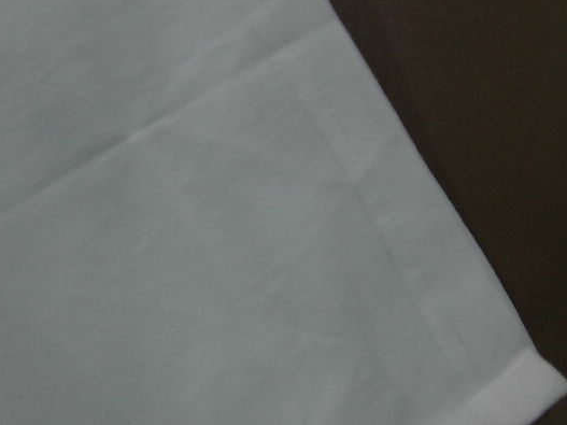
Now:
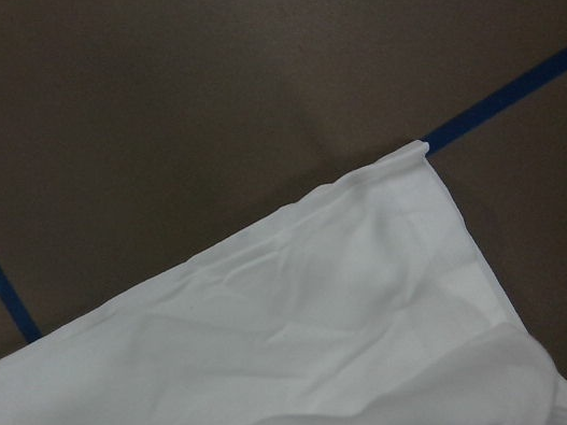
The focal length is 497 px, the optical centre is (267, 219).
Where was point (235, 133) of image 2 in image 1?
out of view
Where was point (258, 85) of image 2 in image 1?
out of view
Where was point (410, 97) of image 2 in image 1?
out of view
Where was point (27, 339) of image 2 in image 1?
out of view
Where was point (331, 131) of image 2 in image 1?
out of view
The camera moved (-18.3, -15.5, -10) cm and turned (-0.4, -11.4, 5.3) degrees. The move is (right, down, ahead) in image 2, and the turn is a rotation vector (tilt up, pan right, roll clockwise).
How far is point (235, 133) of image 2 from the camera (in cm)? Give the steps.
Match in image 1: out of view, so can't triangulate
Depth: about 26.4 cm
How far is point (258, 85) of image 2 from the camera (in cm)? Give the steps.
Match in image 1: out of view, so can't triangulate
Depth: about 26.2 cm
